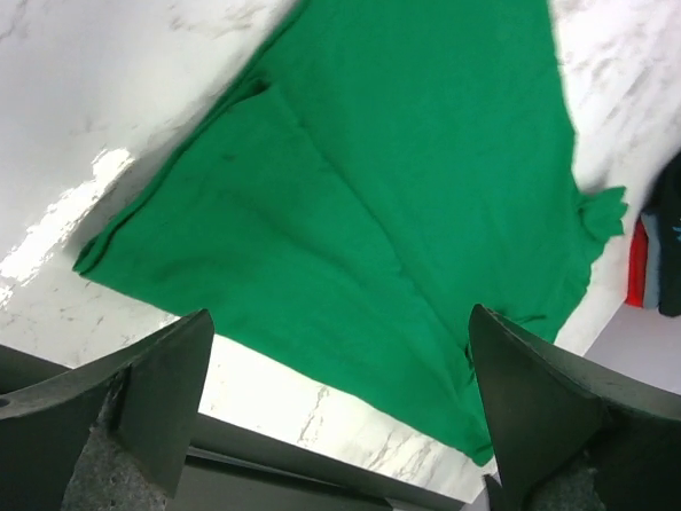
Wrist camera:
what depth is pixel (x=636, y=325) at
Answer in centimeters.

86.4 centimeters

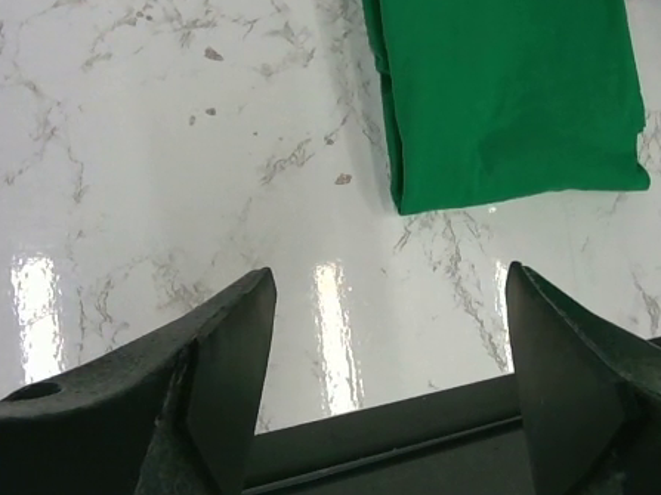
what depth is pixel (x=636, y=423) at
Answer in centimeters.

6.7 centimeters

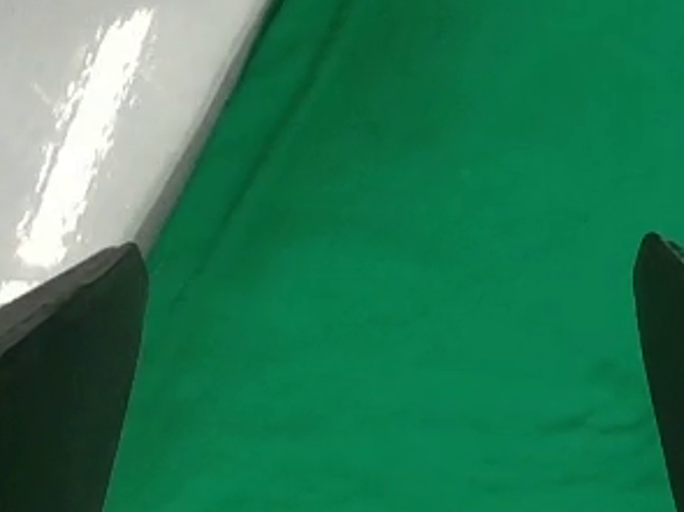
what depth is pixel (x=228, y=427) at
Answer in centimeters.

27.2 centimeters

